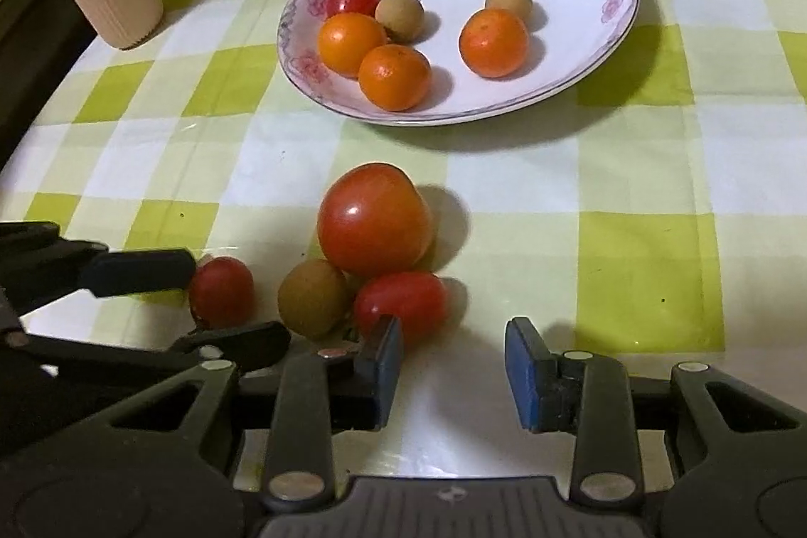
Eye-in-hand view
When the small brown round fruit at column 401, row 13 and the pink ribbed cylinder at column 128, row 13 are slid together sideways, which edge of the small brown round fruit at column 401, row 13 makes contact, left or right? left
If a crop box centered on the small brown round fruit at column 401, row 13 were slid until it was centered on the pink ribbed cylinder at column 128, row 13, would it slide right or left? left
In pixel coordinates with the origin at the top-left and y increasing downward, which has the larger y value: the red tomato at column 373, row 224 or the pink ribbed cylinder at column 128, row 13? the red tomato
